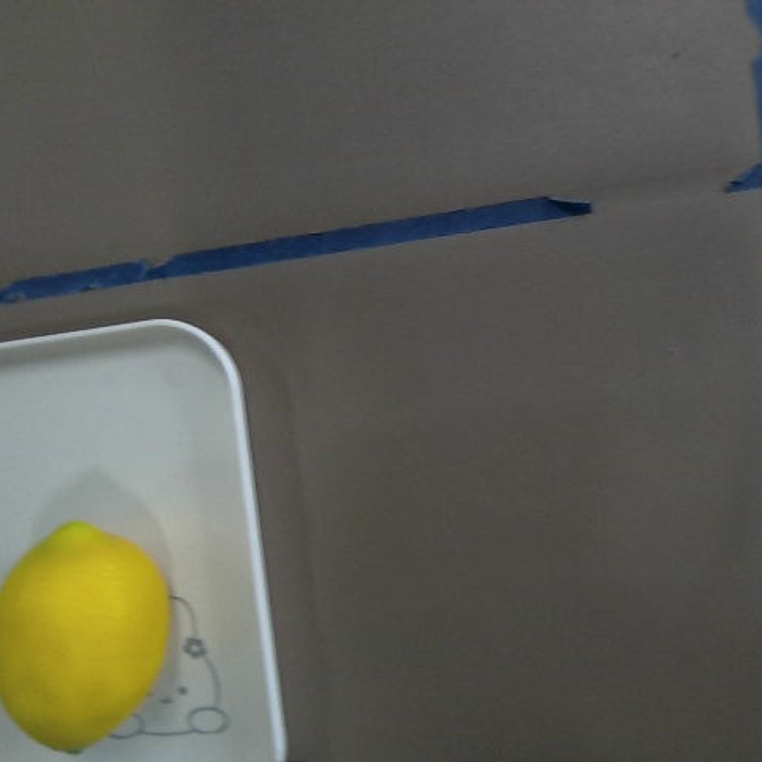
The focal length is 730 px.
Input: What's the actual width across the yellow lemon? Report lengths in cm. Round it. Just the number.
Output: 7
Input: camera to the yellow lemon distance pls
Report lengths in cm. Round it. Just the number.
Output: 28
